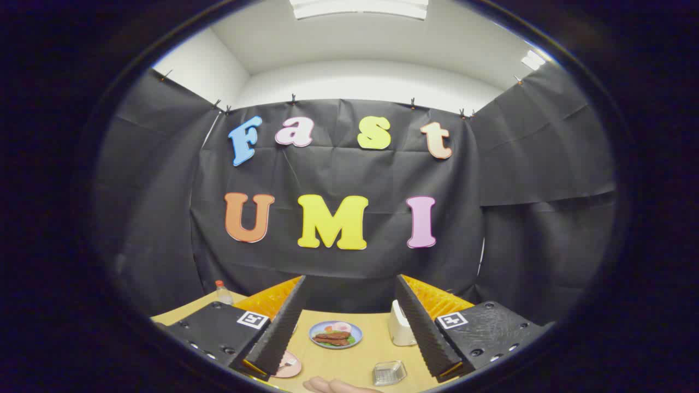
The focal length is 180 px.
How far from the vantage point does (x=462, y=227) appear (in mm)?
840

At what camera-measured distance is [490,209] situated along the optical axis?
790 mm

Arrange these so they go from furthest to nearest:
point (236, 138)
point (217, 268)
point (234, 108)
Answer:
1. point (234, 108)
2. point (236, 138)
3. point (217, 268)

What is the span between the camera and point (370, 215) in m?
0.892

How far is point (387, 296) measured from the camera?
2.629 feet

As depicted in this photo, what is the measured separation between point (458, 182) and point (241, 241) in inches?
51.50

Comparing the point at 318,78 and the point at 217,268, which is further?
the point at 318,78

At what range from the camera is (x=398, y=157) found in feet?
3.139

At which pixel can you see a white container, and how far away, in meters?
(400,327), 0.409 meters

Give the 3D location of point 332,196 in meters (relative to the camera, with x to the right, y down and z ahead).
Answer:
(-0.112, -0.022, 0.905)

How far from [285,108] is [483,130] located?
1364 millimetres

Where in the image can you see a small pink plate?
(289, 367)

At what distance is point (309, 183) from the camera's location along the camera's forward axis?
0.914m

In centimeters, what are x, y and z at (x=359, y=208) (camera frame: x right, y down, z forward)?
(2.2, 4.6, 89.9)

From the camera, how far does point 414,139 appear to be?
976 mm

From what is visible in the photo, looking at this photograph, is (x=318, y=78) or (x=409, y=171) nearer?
(x=409, y=171)

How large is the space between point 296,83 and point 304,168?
37.95 inches

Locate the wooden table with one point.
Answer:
(360, 355)

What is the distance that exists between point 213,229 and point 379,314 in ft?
3.600

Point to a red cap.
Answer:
(219,283)

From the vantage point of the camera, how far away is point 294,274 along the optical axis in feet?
2.656

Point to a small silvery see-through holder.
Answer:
(389, 372)
